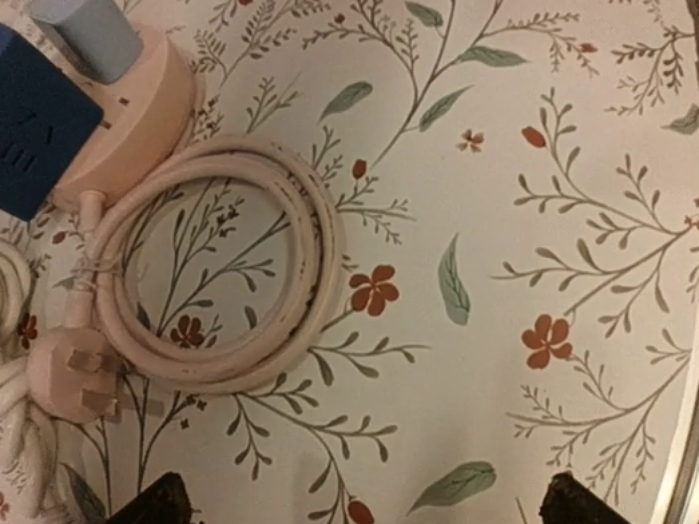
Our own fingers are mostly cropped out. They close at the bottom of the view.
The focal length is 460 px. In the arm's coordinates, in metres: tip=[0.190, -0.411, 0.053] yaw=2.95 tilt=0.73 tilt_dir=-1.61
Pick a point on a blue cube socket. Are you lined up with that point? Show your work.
Blue cube socket: at (16, 120)
Going straight down, the gripper lands at: (387, 472)
Offset right in the picture ≈ -0.128 m
Offset up in the picture ≈ 0.114 m
Picture right, in the arm's axes = (cos(yaw), sin(yaw)) = (cos(2.95), sin(2.95)) = (-0.982, 0.190)
Picture up, in the arm's axes = (-sin(yaw), cos(yaw)) = (-0.190, -0.982)
Move = offset right × picture right + offset up × picture up = -0.128 × (-0.982, 0.190) + 0.114 × (-0.190, -0.982) = (0.104, -0.136) m
Goal = tip + move = (0.190, -0.411) + (0.104, -0.136) = (0.294, -0.547) m
Length of the move = √(0.104² + (-0.136)²) = 0.171 m
Lined up (within 0.02 m)? 0.171 ≥ 0.02, so no
